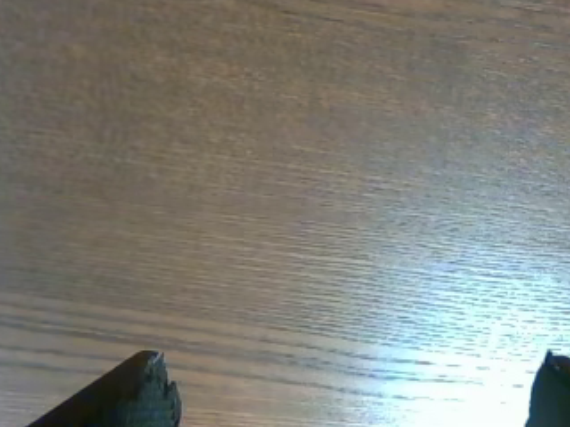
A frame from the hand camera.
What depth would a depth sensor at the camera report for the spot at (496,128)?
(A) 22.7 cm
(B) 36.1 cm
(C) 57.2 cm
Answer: (A) 22.7 cm
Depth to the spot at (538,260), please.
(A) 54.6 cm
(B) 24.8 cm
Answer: (B) 24.8 cm
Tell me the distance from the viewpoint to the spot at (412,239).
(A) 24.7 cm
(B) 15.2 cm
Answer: (A) 24.7 cm
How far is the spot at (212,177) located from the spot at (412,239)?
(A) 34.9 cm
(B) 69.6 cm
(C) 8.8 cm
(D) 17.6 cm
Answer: (C) 8.8 cm
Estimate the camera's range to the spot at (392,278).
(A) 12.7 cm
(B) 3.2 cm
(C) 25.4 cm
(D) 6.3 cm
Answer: (C) 25.4 cm
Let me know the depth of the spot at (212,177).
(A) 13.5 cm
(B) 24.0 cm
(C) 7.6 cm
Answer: (B) 24.0 cm
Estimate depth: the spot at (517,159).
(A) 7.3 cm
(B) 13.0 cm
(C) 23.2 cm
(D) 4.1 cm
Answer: (C) 23.2 cm
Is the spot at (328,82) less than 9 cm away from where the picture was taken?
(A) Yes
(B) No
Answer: (B) No
